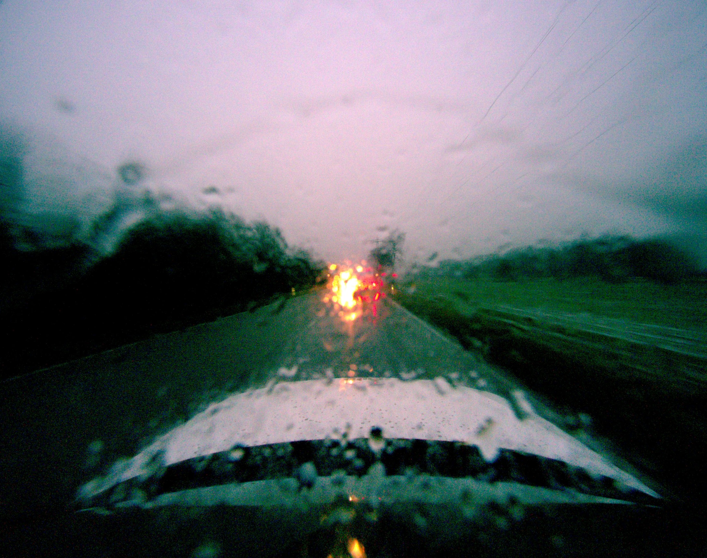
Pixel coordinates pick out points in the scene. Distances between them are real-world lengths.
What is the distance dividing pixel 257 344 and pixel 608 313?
24070mm

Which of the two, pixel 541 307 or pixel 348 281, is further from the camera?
pixel 348 281

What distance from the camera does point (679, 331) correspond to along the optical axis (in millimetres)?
12932

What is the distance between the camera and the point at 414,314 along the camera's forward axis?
10.9 meters

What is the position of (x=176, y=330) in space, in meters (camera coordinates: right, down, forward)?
(-5.63, 1.60, 8.17)

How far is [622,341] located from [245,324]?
46.1 ft

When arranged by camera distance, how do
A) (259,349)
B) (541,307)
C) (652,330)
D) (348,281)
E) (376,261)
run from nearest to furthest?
(259,349)
(652,330)
(541,307)
(376,261)
(348,281)

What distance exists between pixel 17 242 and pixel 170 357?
28.8 feet

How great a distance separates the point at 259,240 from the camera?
114 ft

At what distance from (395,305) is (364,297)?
5061 mm

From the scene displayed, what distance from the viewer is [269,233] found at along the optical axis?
42.8 meters

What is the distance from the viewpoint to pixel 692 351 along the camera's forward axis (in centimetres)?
995

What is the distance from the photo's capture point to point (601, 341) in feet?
34.6

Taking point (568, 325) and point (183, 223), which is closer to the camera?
point (568, 325)

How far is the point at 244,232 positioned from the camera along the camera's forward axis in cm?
2412

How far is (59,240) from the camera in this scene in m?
9.42

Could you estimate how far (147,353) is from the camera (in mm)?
5611

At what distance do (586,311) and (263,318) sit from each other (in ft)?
76.7

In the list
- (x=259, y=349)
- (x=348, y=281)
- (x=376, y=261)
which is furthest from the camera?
(x=348, y=281)

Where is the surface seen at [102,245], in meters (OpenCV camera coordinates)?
(-12.01, -1.50, 12.39)

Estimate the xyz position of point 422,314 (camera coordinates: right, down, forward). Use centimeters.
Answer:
(275, 155, 1129)

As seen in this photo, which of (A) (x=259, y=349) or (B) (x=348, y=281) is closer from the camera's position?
(A) (x=259, y=349)

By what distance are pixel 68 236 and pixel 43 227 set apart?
25.8 inches
